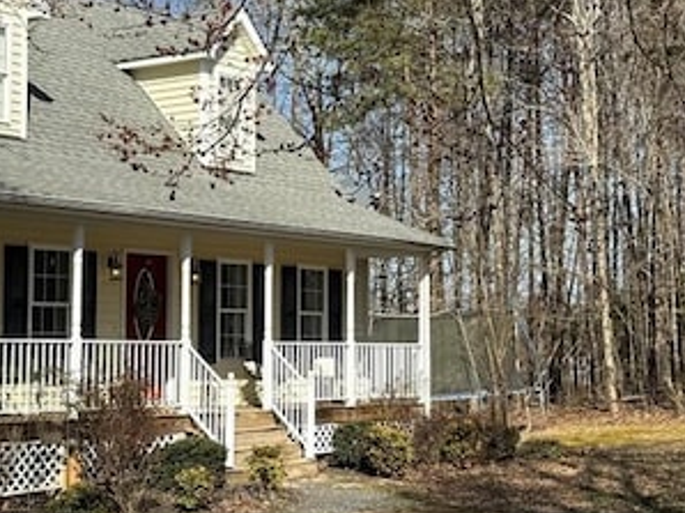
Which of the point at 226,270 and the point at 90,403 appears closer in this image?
the point at 90,403

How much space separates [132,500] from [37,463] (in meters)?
1.58

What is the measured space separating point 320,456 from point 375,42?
40.2 feet

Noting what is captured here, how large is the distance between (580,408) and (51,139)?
13.9m

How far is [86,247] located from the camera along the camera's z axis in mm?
17766

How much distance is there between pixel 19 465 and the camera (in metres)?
14.3

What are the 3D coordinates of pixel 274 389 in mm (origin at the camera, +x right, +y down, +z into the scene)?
(-929, 1822, 17978)

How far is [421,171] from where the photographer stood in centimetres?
3261

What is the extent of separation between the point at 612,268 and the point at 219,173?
23.6m

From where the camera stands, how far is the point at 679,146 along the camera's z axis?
27355mm

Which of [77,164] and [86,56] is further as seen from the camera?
[86,56]

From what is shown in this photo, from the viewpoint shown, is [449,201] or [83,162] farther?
[449,201]

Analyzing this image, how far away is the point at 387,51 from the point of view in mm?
27665

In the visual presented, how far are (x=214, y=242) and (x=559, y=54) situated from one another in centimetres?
1172

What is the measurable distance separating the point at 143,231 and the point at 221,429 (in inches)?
124

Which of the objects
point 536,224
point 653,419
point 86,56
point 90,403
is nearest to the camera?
point 90,403

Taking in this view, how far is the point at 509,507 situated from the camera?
48.6ft

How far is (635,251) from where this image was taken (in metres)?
28.7

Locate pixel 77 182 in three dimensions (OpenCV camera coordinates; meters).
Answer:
(-3.26, -0.90, 16.02)

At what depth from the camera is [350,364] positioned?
62.0 ft

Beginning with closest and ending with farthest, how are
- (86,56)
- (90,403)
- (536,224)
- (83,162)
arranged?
(90,403) < (83,162) < (86,56) < (536,224)

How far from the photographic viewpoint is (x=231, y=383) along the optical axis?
16.2 m

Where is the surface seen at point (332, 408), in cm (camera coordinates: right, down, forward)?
(-15, 214, 1858)
